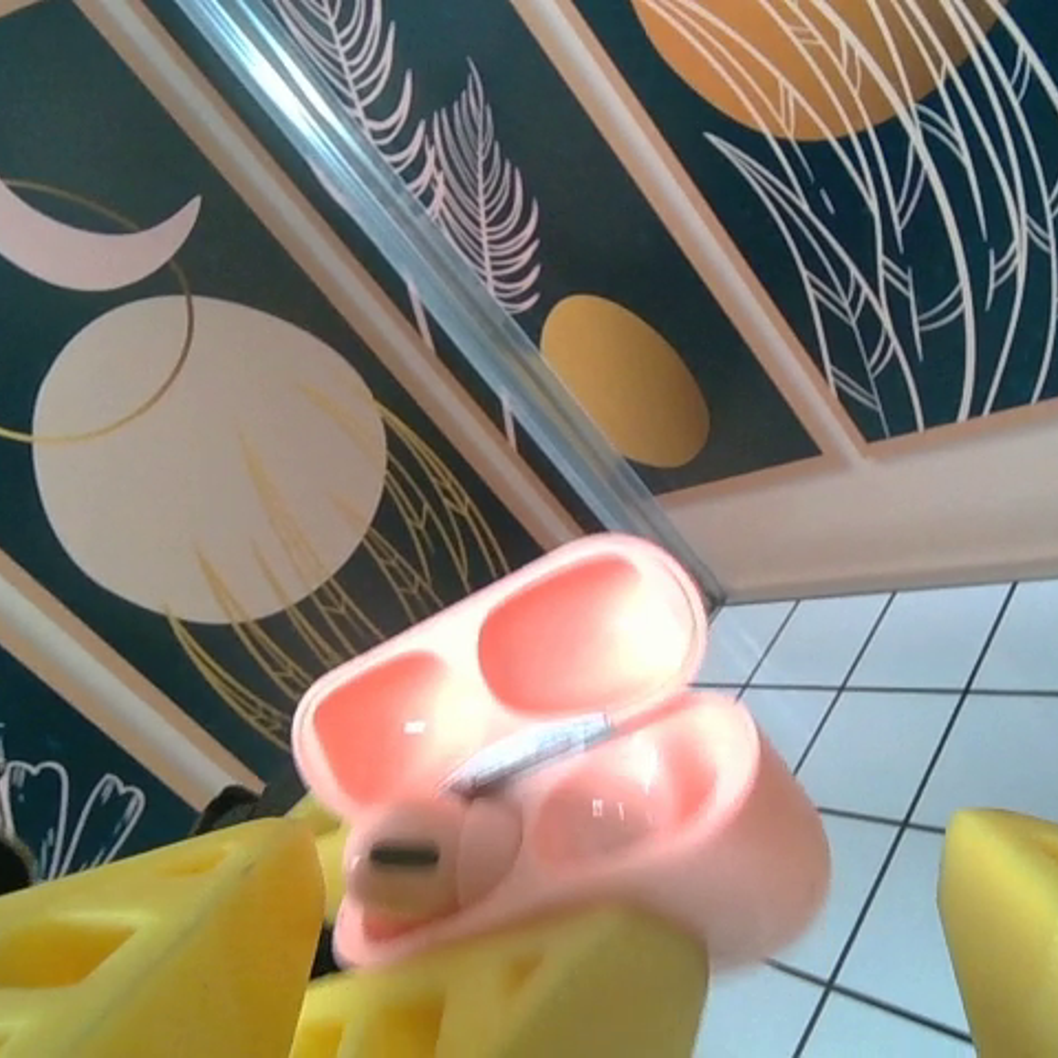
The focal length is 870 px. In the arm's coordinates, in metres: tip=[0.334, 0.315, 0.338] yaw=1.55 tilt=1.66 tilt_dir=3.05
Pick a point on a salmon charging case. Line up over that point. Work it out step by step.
Salmon charging case: pixel (567, 816)
Spot straight below the gripper: (635, 865)
Error right in the image: about -0.006 m
Error up in the image: about 0.008 m
Image right, in the arm's axes = (cos(yaw), sin(yaw)) = (cos(1.55), sin(1.55)) = (0.021, 1.000)
Image up, in the arm's axes = (-sin(yaw), cos(yaw)) = (-1.000, 0.021)
Move = error right * image right + error up * image up = -0.006 * (0.021, 1.000) + 0.008 * (-1.000, 0.021) = (-0.008, -0.006) m
Target = tip + move = (0.334, 0.315) + (-0.008, -0.006) = (0.326, 0.309) m
Distance to move = sqrt((-0.008)^2 + (-0.006)^2) = 0.010 m
Lined up before the move (within 0.02 m)? 0.010 < 0.02, so yes
